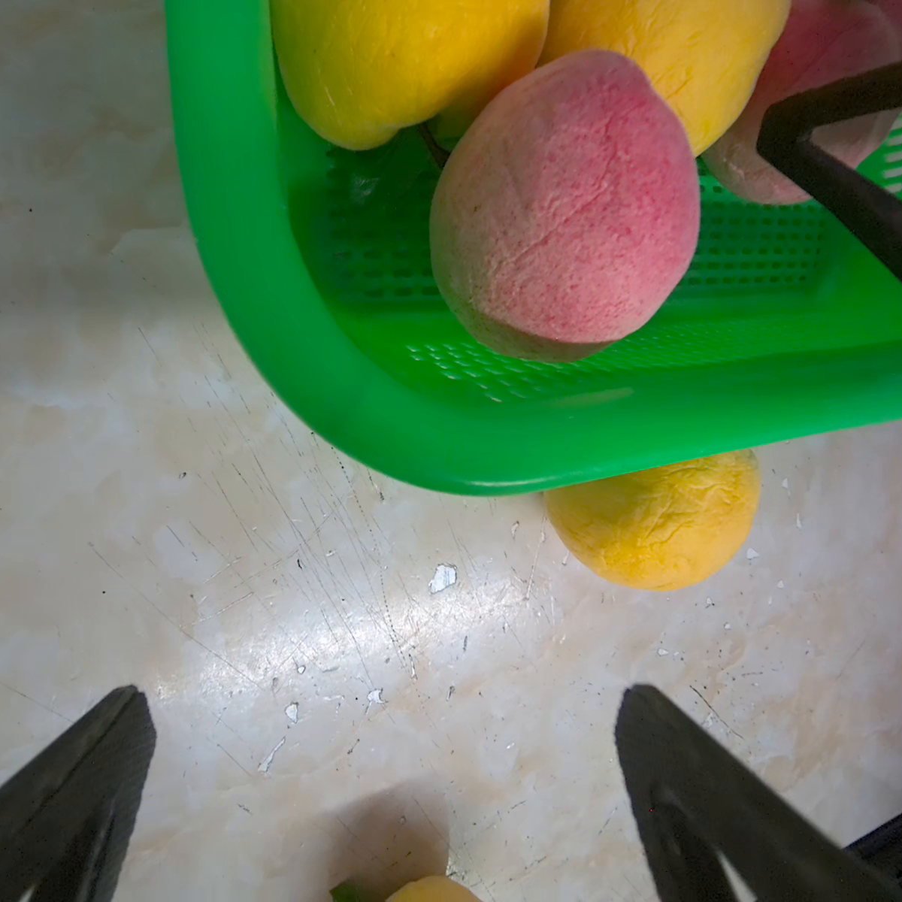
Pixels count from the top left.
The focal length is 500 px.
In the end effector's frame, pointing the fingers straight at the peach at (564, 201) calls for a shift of 1.7 inches right and 3.2 inches up.
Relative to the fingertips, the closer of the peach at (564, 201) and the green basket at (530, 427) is the green basket.
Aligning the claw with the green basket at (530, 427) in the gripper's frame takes 1.3 inches right and 1.6 inches up.
